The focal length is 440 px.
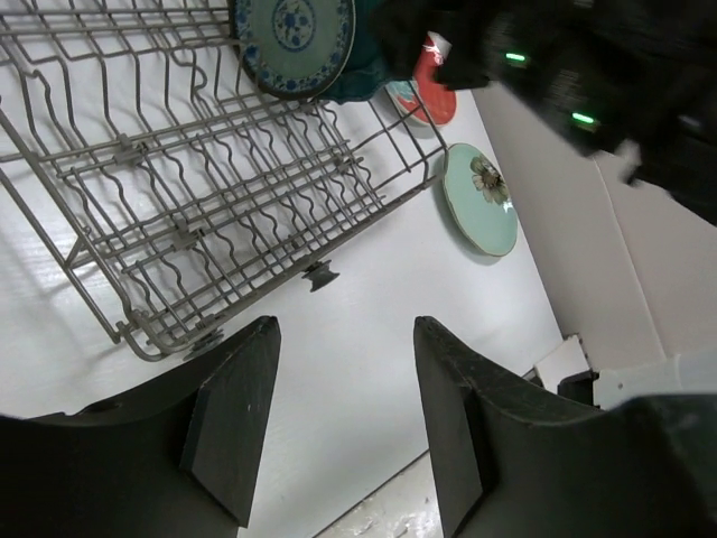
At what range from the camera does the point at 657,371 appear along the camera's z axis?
457 millimetres

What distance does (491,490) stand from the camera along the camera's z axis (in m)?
0.066

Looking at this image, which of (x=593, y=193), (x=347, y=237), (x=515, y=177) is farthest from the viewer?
(x=515, y=177)

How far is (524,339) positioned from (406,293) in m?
0.289

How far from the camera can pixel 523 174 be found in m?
0.862

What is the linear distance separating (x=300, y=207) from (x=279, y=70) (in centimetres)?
15.2

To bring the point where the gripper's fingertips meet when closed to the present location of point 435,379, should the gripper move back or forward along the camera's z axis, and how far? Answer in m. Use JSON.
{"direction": "back", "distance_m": 0.037}

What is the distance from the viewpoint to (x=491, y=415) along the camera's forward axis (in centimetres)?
6.6

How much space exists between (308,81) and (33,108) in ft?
0.820

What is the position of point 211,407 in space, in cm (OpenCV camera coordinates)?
(-3.0, 2.6, 8.6)

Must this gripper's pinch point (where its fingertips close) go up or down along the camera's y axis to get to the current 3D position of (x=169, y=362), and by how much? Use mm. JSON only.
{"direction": "down", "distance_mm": 53}

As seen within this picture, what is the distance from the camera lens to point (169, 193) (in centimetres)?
37.9

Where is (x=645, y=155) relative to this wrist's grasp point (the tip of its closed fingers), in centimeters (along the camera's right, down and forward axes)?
(16.5, -8.3, 9.3)

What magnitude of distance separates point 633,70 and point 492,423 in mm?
237

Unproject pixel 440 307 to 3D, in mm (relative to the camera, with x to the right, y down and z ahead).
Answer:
(108, 44, 600)

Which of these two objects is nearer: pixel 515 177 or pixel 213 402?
pixel 213 402

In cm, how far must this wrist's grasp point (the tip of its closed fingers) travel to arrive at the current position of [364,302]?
35.9

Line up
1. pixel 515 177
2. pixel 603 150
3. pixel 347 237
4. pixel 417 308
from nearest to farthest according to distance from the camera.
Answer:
1. pixel 603 150
2. pixel 347 237
3. pixel 417 308
4. pixel 515 177

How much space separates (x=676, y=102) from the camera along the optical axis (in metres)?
0.221

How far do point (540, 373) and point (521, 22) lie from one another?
604mm

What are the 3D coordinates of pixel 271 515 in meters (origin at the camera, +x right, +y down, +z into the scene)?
(-0.076, 0.202, 0.367)

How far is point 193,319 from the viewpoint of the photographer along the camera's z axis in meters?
0.363

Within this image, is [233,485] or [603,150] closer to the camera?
[233,485]

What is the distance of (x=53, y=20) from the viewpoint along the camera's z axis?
355 mm

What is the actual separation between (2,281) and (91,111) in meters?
0.155

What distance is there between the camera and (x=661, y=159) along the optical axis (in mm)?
238

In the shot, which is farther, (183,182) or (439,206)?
(439,206)
